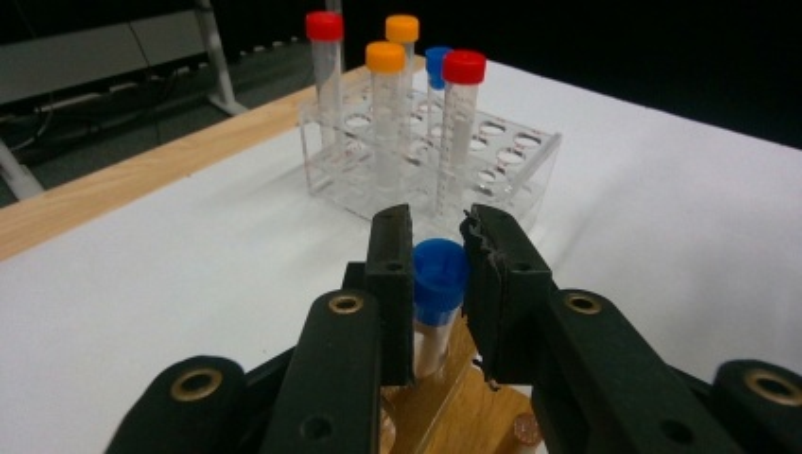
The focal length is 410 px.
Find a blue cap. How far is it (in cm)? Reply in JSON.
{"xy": [437, 254], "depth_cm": 9.4}
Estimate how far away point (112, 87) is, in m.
1.806
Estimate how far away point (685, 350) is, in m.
0.225
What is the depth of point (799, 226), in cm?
30.8
